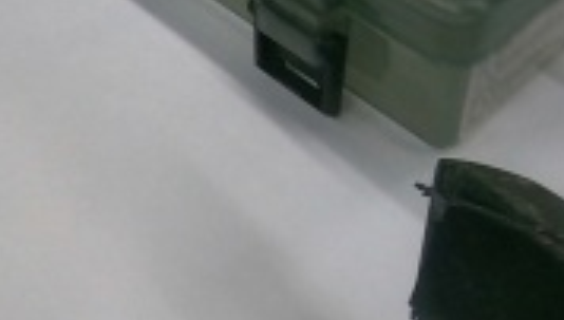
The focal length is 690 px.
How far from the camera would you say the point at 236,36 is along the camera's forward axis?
200 mm

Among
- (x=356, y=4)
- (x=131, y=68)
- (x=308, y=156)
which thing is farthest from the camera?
(x=131, y=68)

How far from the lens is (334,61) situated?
161mm

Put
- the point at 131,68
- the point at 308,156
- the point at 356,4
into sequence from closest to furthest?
1. the point at 356,4
2. the point at 308,156
3. the point at 131,68

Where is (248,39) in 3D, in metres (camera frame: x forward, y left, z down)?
(0.199, 0.010, -0.034)

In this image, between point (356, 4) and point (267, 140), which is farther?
point (267, 140)

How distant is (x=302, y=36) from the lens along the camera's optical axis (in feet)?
0.528

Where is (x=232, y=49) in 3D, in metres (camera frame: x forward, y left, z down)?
(0.197, 0.014, -0.031)

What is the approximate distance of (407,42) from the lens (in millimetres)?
149

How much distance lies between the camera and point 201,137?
0.180m

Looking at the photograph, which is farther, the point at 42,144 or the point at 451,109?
the point at 42,144

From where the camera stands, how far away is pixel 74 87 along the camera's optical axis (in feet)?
0.644

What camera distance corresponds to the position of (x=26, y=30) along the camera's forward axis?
21.3 cm

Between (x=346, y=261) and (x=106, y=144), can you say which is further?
(x=106, y=144)

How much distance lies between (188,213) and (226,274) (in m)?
0.019

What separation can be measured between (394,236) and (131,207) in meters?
0.063

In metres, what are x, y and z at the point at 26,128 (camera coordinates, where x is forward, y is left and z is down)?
(0.189, 0.073, -0.010)

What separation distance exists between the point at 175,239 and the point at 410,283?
53 millimetres

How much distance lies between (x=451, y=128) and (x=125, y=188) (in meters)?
0.078

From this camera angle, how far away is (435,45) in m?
0.143

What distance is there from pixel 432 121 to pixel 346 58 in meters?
0.024

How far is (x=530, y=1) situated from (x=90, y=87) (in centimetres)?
11.3

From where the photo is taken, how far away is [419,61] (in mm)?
150
